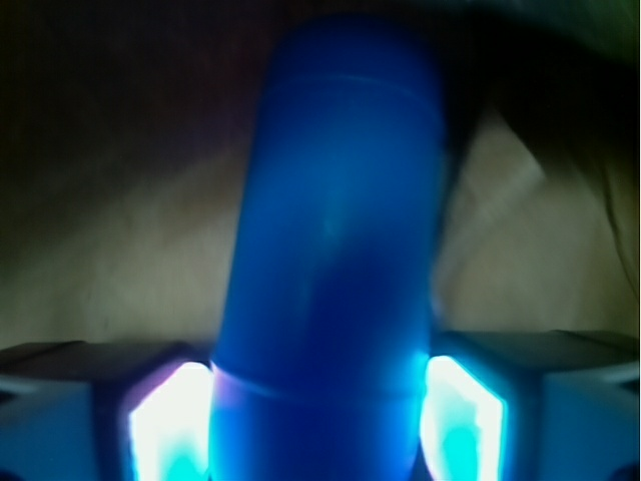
**Question:** Could you estimate how far point (504, 257) is from the camera? Reply in plain English.
**Answer:** The camera's distance to point (504, 257) comes out to 8.0 centimeters.

**Question:** What's the camera depth reading for point (533, 179)? Reply in plain English.
**Answer:** The camera's distance to point (533, 179) comes out to 7.7 centimeters.

**Question:** Estimate the true distance between point (591, 249) and point (497, 267). Reply in plain English.
**Answer:** In the real scene, point (591, 249) and point (497, 267) are separated by 2.5 centimeters, point to point.

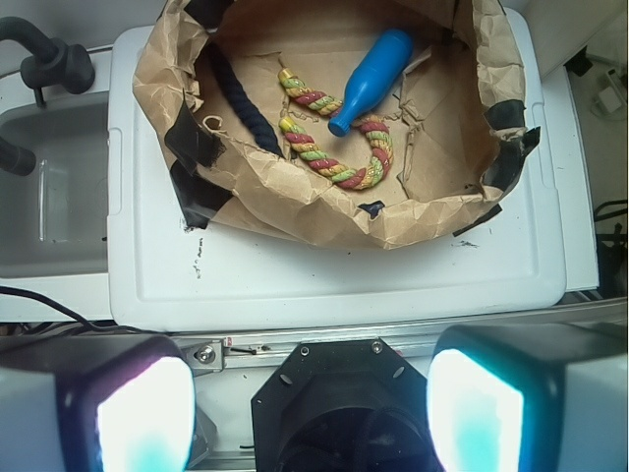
**Question:** Could you estimate how far point (187, 314) is from the camera? Reply in plain English.
**Answer:** The camera's distance to point (187, 314) comes out to 28.8 centimeters.

**Question:** What's the camera depth reading for point (215, 272)? Reply in plain English.
**Answer:** The camera's distance to point (215, 272) comes out to 29.1 centimeters.

**Question:** Estimate the true distance between point (394, 38) and point (215, 272). Reply in plain English.
**Answer:** In the real scene, point (394, 38) and point (215, 272) are separated by 25.8 centimeters, point to point.

